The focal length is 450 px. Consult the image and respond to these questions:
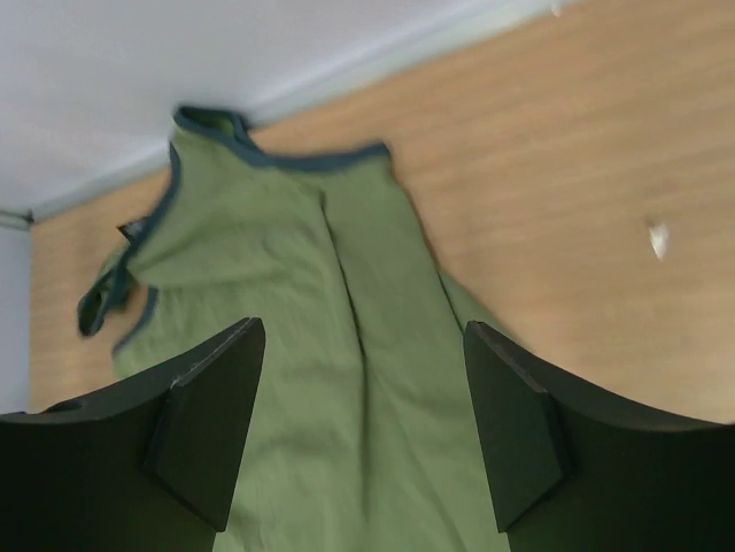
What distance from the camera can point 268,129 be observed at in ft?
1.534

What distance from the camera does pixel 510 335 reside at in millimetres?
336

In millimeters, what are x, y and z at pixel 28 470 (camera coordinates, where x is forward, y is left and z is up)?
(53, 41, -23)

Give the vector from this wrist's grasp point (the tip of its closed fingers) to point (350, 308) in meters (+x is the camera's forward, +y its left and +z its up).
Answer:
(0.255, 0.014, -0.012)

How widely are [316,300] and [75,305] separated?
0.395 m

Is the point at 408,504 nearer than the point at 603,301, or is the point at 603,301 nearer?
the point at 603,301

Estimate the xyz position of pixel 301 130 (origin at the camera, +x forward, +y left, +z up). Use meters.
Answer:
(0.446, 0.067, 0.144)

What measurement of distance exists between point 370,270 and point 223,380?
0.948 feet

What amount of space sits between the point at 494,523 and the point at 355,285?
21.6 cm

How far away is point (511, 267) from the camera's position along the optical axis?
0.340 m

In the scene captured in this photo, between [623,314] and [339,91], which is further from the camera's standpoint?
[339,91]

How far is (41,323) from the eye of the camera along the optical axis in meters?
0.638

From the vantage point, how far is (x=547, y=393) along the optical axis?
0.085 meters

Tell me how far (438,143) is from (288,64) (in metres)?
0.177

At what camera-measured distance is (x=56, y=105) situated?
1.482 ft

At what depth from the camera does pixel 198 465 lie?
0.096 metres

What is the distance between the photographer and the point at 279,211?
450 mm

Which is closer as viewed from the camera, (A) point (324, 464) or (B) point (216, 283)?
(A) point (324, 464)

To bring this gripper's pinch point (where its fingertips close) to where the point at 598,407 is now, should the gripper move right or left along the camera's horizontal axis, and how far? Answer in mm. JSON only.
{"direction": "right", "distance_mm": 42}

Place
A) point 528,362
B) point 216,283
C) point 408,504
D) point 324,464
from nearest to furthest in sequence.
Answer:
point 528,362
point 408,504
point 324,464
point 216,283

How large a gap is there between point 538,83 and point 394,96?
122 mm

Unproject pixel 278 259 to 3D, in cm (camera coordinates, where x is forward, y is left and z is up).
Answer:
(44.5, 9.0, 1.6)

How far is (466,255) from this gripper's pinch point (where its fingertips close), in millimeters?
225

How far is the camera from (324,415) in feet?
1.331

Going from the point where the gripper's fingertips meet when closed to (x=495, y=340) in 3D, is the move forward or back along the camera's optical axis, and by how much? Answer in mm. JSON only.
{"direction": "back", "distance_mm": 28}

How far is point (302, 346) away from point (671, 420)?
1.224ft

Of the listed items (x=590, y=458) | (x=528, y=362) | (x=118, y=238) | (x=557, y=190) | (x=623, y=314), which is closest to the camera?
(x=590, y=458)
